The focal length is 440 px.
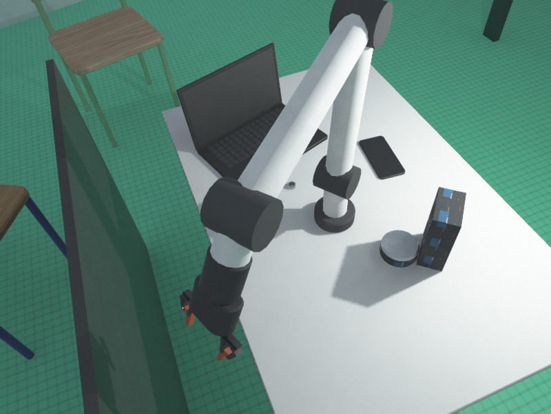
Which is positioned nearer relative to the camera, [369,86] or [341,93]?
[341,93]

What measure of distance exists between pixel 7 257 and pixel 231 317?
1.637 m

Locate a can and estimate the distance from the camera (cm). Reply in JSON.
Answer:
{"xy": [399, 248], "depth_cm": 98.9}

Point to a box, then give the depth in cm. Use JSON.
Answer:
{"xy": [441, 228], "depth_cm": 88.2}

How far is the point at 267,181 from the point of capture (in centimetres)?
58.2

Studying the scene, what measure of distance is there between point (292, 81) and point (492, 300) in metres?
0.909

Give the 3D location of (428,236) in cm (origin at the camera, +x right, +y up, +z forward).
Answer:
(31.4, -6.0, 91.4)

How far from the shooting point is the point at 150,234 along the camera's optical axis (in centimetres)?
191.0

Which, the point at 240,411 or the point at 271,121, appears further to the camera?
the point at 240,411

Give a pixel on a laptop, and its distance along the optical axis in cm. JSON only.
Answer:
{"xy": [235, 111], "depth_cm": 128.3}

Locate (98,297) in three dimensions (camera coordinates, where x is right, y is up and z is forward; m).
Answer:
(-0.321, -0.163, 0.805)

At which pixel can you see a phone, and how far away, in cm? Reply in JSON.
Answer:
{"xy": [381, 157], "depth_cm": 121.0}

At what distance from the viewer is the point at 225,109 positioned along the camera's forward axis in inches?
49.41

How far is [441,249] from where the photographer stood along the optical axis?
3.050 ft

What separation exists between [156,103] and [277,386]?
78.76 inches

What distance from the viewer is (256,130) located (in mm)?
1305

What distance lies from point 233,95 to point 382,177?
1.546 feet

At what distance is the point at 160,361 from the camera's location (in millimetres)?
1221

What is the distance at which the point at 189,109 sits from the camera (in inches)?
46.43

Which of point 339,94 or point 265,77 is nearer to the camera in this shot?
point 339,94

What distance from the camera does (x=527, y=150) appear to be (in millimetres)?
2094
